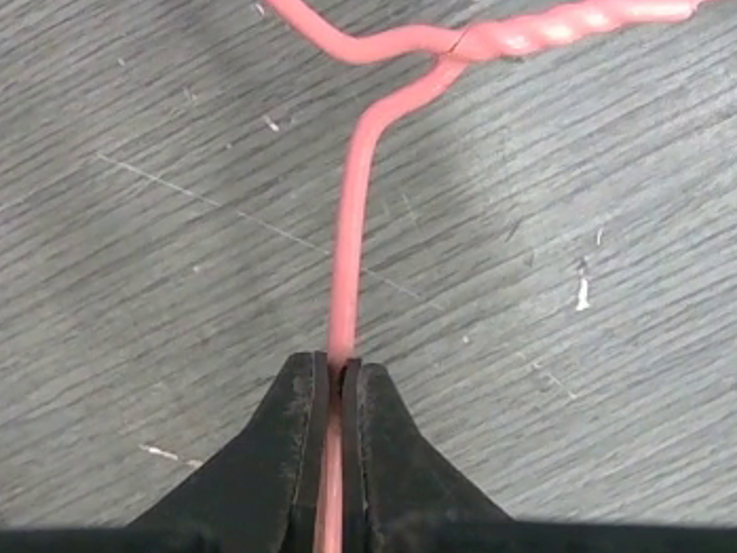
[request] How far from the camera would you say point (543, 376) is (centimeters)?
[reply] Approximately 19.3 cm.
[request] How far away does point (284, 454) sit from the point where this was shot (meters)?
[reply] Approximately 0.099 m.
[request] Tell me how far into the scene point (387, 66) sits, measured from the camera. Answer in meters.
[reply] Approximately 0.179 m.
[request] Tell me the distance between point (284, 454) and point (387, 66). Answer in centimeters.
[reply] Approximately 10.1 cm.
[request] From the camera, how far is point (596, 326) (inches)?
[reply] Approximately 7.5 in.
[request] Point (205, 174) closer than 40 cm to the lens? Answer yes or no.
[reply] Yes.
